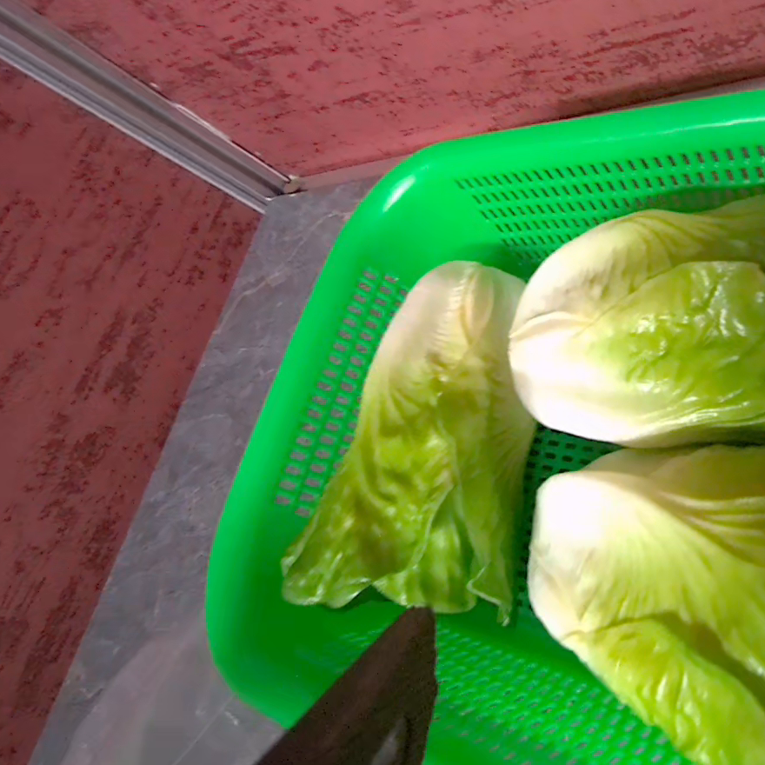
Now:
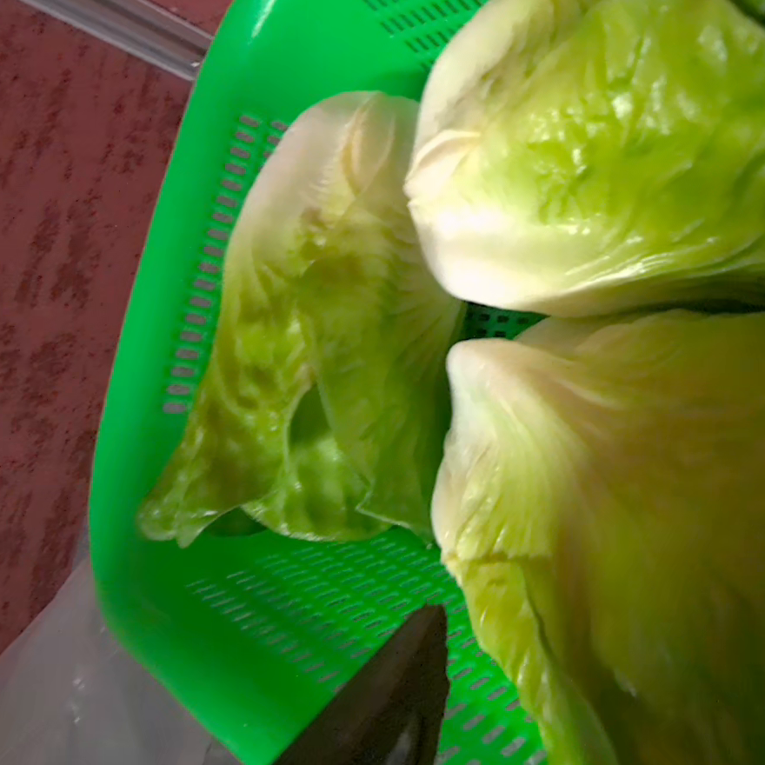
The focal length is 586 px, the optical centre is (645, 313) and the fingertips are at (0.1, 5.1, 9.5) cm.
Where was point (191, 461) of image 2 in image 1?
[340, 540]
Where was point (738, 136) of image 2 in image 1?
out of view
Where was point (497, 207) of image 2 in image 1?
[594, 367]
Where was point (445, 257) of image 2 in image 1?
[537, 396]
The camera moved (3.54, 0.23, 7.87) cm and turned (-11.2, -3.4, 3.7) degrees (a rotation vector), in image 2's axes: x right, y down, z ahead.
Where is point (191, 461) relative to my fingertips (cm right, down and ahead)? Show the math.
Same point in image 1: (340, 540)
Lens distortion: small
Without the rotation = (340, 540) rotated by (11.2, 3.4, -3.7) degrees = (409, 428)
Shift in x = 409 − 191 = 218 px
Pixels from centre = 409 − 645 = -236 px
Depth = (focal length × move right − pixels from centre × move ahead) ÷ shift = (586 × 3.54 − (-236) × 7.87) ÷ 218 = (2074.44 − (-1857.32)) ÷ 218 = 3931.76 ÷ 218 = 18.0 cm
Right of the camera ≈ -14.0 cm
Down from the camera ≈ 4.3 cm
Offset = (right, down, depth) − fingertips = (-14.0, 4.3, 18.0) − (0.1, 5.1, 9.5) = (-14.1, -0.8, 8.5) cm
Between the fingers? no
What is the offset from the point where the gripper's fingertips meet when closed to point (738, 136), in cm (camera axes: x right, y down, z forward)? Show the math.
Same point in image 1: out of view, so can't triangulate
Depth by eye ≈ 11.8 cm
Right of the camera ≈ 1.9 cm
Down from the camera ≈ -3.3 cm
Offset = (right, down, depth) − fingertips = (1.9, -3.3, 11.8) − (0.1, 5.1, 9.5) = (1.8, -8.4, 2.3) cm
Between the fingers? no
